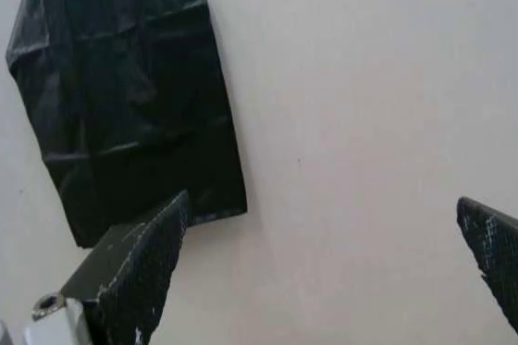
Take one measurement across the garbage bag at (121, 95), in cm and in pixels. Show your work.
Physical size ≈ 30.0 cm
Edge pixels: (28, 115), (222, 74)
Size in pixels = sqrt((222 - 28)^2 + (115 - 74)^2) = 198 px
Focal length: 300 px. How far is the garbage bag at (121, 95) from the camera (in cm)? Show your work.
Distance = focal length * physical size / size in pixels = 300 * 30.0 / 198 = 45.5 cm
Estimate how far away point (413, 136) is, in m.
0.472
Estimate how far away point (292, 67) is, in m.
0.451
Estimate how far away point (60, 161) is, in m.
0.461
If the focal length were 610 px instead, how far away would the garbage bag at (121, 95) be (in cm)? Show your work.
Distance = focal length * physical size / size in pixels = 610 * 30.0 / 198 = 92.4 cm
